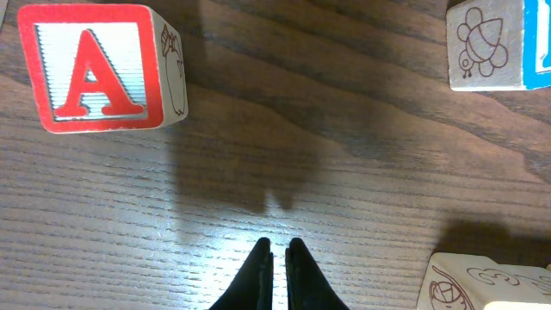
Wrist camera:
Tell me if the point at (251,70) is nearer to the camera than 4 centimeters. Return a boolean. False
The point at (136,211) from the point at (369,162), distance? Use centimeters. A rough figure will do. Roughly 9 centimeters
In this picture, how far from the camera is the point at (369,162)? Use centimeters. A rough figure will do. Roughly 11 centimeters
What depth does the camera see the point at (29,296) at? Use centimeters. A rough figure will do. Roughly 11 centimeters
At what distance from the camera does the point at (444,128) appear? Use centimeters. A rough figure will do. Roughly 11 centimeters
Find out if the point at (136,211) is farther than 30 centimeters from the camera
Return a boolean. False
